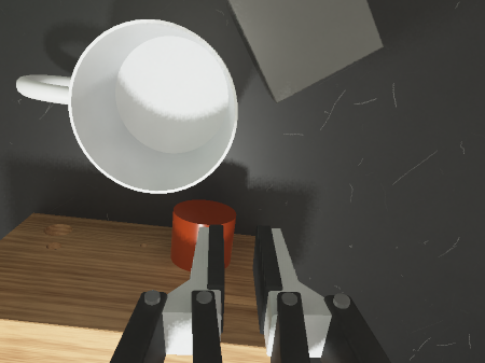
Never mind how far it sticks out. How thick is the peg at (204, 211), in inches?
1.6
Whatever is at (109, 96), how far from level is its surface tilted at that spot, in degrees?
84
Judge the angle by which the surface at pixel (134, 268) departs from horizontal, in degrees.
90
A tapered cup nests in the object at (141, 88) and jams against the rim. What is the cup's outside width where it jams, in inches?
3.4
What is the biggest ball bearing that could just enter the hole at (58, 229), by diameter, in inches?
0.8
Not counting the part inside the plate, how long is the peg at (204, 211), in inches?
1.4
